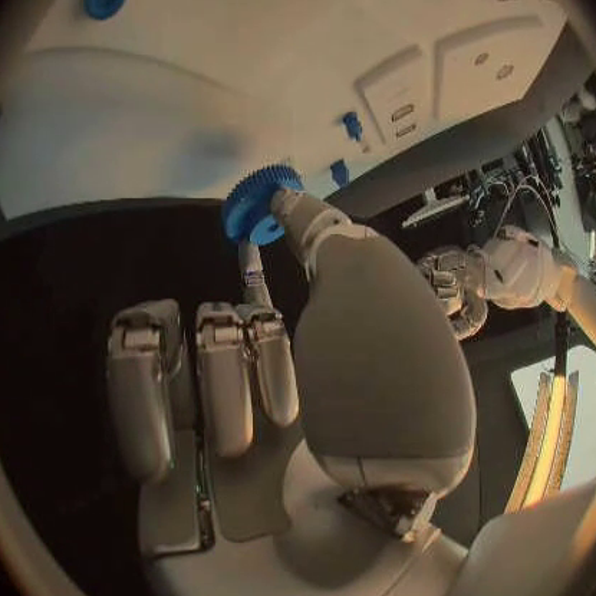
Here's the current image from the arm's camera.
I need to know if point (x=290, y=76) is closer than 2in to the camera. nope
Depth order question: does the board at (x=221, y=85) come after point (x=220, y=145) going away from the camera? nope
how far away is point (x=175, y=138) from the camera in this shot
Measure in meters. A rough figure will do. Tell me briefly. Seen from the camera, point (x=175, y=138) lies at a depth of 0.09m.
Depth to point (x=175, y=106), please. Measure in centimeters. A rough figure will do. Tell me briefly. Point (x=175, y=106) lies at roughly 7cm from the camera.
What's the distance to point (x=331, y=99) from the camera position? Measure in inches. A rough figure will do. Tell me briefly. The distance from the camera to point (x=331, y=99) is 4in.
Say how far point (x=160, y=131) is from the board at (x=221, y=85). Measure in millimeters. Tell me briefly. From point (x=160, y=131) to the board at (x=221, y=85) it is 44mm.
